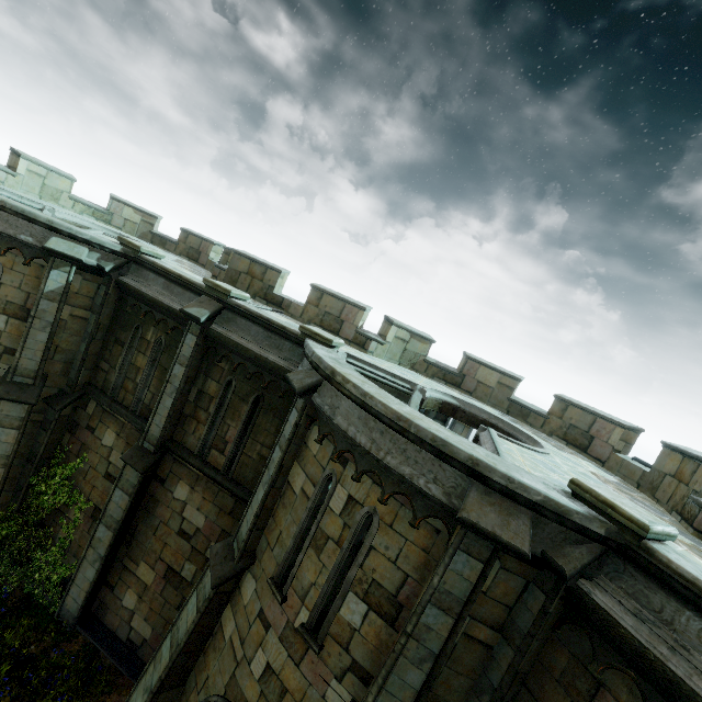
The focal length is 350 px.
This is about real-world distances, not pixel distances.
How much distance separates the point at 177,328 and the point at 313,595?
783cm

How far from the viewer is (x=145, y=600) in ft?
32.6

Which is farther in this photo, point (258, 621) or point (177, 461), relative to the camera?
point (177, 461)

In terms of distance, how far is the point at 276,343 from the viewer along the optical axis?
362 inches

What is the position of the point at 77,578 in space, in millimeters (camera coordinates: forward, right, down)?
(10016, -7809, 6495)

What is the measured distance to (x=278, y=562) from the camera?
679 cm

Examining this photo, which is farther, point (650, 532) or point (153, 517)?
point (153, 517)

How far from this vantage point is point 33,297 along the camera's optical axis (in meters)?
9.98

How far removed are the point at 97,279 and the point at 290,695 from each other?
11.3 meters

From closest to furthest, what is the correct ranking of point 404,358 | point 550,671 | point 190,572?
point 550,671
point 190,572
point 404,358

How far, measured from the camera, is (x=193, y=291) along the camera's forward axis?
988cm

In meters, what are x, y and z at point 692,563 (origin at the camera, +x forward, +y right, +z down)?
(4.19, 4.08, 2.53)

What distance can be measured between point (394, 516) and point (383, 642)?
6.31 feet

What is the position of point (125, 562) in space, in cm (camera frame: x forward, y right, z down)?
(1023, -657, 615)

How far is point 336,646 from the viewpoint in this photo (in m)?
5.74

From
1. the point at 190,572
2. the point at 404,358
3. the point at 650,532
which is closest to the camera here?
the point at 650,532

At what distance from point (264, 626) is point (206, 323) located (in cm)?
692

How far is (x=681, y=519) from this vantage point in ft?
23.6

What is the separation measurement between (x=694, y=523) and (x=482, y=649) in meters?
5.02

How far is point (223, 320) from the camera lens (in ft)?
31.8

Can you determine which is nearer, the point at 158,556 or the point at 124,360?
the point at 158,556

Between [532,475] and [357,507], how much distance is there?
9.06 feet

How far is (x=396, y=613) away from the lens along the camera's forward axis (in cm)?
538
